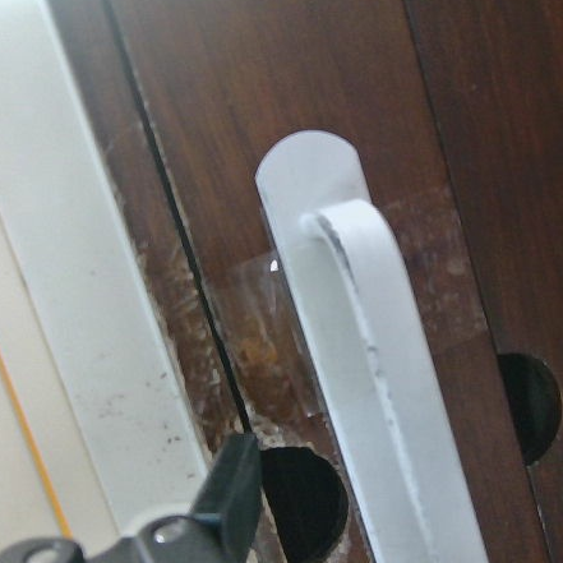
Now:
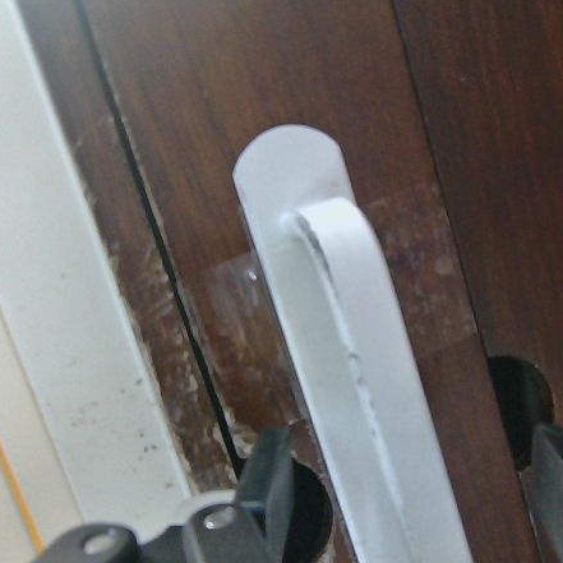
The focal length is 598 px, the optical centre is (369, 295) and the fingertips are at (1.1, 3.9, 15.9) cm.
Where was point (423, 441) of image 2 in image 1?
[439, 432]
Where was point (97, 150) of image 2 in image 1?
[127, 154]
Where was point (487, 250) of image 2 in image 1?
[496, 251]
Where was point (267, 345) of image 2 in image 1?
[287, 340]
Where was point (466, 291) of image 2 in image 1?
[477, 290]
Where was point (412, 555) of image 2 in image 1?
[426, 543]
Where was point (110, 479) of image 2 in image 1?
[135, 468]
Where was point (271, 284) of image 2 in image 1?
[291, 282]
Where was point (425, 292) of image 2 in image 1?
[438, 291]
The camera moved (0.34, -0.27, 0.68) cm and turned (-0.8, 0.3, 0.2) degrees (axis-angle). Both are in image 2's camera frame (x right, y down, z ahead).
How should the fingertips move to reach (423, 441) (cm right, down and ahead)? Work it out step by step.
Match in image 1: (439, 432)
Lens distortion: small
With the camera's turn undone = (439, 432) rotated by (0.8, -0.3, -0.2) degrees = (436, 423)
Disparity in y = 423 − 441 = -18 px
Pixels from centre = 423 − 295 = 128 px
Depth = (focal length × move down − pixels from centre × move ahead) ÷ disparity = (598 × (-0.27) − 128 × 0.68) ÷ (-18) = (-161.46 − 87.04) ÷ (-18) = -248.5 ÷ (-18) = 13.8 cm
Right of the camera = (x − centre x) × depth ÷ focal length = (423 − 369) × 13.8 ÷ 598 = 1.2 cm
Down from the camera = (y − centre y) × depth ÷ focal length = (441 − 295) × 13.8 ÷ 598 = 3.4 cm
From the fingertips = (right, down, depth) − fingertips = (1.2, 3.4, 13.8) − (1.1, 3.9, 15.9) = (0.1, -0.5, -2.1) cm
Between the fingers? yes
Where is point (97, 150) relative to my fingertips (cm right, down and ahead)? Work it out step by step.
Match in image 1: (127, 154)
Lens distortion: small
With the camera's turn undone = (127, 154) rotated by (0.8, -0.3, -0.2) degrees = (122, 146)
Disparity in x = 122 − 97 = 25 px
Pixels from centre = 122 − 369 = -247 px
Depth = (focal length × move right − pixels from centre × move ahead) ÷ disparity = (598 × 0.34 − (-247) × 0.68) ÷ 25 = (203.32 − (-167.96)) ÷ 25 = 371.28 ÷ 25 = 14.9 cm
Right of the camera = (x − centre x) × depth ÷ focal length = (97 − 369) × 14.9 ÷ 598 = -6.8 cm
Down from the camera = (y − centre y) × depth ÷ focal length = (150 − 295) × 14.9 ÷ 598 = -3.6 cm
From the fingertips = (right, down, depth) − fingertips = (-6.8, -3.6, 14.9) − (1.1, 3.9, 15.9) = (-7.9, -7.5, -1.0) cm
Between the fingers? no
